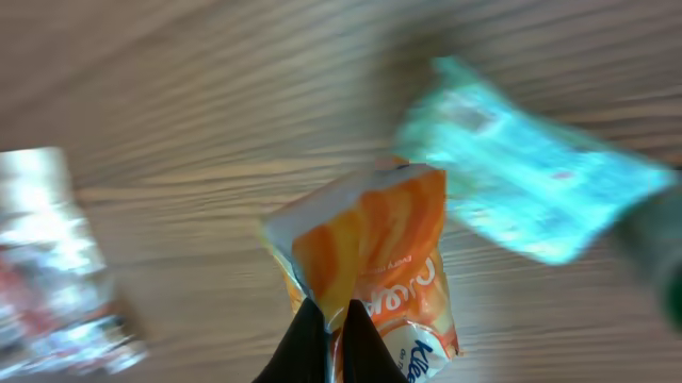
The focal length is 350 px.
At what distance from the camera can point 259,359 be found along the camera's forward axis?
0.33 metres

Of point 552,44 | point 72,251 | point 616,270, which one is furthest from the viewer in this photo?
point 72,251

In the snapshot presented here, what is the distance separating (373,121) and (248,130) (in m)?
0.08

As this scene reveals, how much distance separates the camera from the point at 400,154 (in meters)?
0.21

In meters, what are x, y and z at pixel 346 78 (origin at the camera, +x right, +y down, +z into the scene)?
(0.005, -0.065, 0.201)

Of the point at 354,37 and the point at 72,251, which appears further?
the point at 72,251

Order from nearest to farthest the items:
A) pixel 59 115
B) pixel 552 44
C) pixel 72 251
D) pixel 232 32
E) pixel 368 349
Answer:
1. pixel 368 349
2. pixel 552 44
3. pixel 232 32
4. pixel 59 115
5. pixel 72 251

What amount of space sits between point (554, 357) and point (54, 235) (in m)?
0.41

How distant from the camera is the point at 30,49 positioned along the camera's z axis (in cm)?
23.1

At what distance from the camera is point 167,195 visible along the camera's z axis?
10.42 inches

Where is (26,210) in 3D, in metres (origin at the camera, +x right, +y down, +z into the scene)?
(-0.250, 0.016, 0.274)

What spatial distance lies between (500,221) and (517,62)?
0.285 ft

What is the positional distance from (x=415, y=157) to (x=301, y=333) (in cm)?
14.9

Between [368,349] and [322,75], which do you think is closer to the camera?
[368,349]

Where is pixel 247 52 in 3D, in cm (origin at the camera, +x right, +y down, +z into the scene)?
(-5.4, -8.2, 20.5)

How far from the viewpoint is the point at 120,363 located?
0.34 metres

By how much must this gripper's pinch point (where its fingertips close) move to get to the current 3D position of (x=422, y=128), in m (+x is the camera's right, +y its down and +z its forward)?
(0.048, -0.070, 0.101)

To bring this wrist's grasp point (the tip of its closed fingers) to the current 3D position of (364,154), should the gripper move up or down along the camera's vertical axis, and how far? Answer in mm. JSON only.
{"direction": "up", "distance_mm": 57}

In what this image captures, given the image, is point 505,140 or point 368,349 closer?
point 368,349

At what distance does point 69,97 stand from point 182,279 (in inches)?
6.53

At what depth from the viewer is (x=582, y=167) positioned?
0.565 feet

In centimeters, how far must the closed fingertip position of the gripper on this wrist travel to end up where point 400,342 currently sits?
2.5

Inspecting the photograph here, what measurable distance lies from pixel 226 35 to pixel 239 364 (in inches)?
11.93

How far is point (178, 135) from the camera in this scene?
0.24 meters

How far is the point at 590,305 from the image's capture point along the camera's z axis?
0.778 ft

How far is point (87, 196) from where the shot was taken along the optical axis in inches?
11.06

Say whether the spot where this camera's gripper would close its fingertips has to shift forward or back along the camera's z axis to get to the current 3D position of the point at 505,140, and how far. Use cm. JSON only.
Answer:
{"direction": "forward", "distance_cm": 8.4}
